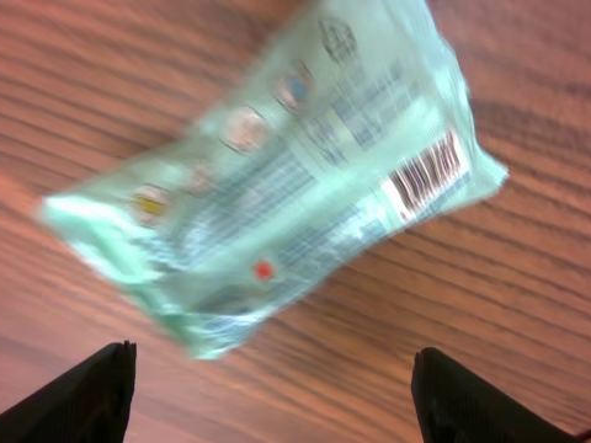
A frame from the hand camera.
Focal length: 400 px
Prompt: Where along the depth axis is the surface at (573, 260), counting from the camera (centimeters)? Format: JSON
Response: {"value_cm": 15.5}

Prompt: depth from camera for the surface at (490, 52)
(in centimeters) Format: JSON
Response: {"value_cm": 13.0}

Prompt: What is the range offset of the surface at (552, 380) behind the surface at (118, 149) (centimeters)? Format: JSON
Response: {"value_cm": 3.6}

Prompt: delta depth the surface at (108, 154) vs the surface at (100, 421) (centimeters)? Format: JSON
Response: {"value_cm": 6.2}

